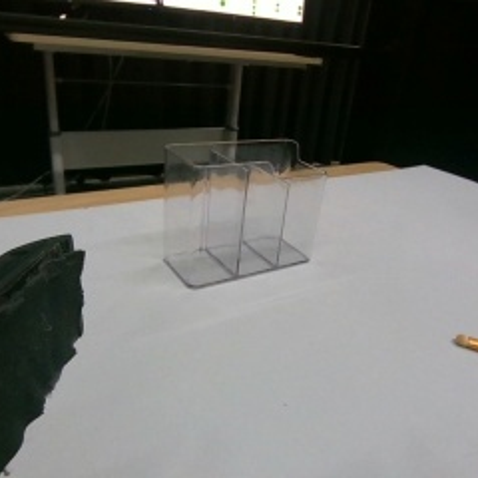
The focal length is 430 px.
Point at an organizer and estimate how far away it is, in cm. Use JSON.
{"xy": [243, 190], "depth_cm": 33.0}
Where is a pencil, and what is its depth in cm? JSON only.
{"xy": [465, 341], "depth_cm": 31.4}
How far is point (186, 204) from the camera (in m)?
0.333
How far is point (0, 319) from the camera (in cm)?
6.2
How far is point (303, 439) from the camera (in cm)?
22.9
